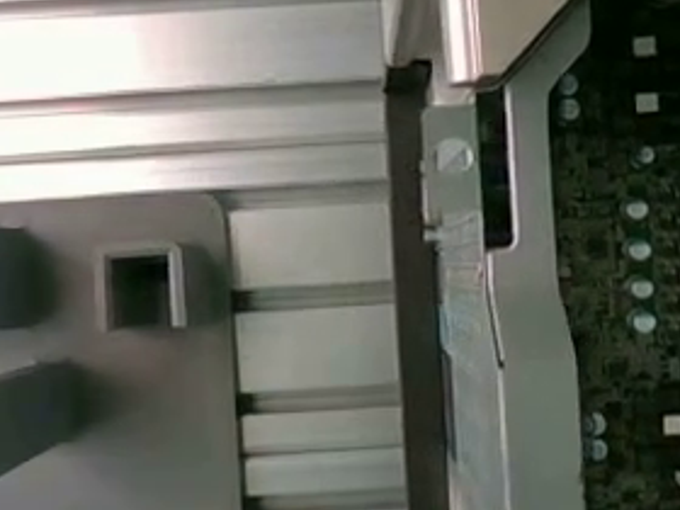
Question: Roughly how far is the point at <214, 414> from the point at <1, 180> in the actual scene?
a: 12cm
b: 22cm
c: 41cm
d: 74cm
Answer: a

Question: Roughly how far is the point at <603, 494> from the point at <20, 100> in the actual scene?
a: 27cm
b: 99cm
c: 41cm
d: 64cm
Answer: a

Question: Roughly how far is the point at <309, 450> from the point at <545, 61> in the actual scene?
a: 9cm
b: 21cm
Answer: b

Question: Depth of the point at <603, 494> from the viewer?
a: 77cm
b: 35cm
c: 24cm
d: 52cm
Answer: b

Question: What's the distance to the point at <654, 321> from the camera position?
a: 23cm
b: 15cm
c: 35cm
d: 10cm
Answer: c

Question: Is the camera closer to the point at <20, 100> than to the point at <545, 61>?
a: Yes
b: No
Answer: b

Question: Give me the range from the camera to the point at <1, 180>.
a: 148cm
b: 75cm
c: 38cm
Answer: c

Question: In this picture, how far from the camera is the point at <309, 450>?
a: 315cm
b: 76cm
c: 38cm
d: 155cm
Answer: c

